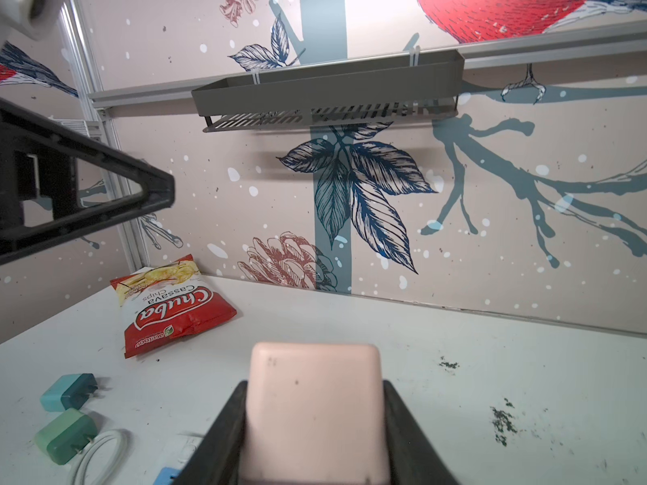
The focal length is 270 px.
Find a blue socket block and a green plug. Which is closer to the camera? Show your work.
Blue socket block: at (69, 393), depth ≈ 36.6 cm
Green plug: at (66, 435), depth ≈ 31.4 cm
Compare the depths: 31.4 < 36.6
Answer: green plug
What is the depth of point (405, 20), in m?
0.46
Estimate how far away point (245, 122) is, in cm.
43.8
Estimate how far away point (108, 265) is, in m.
0.75
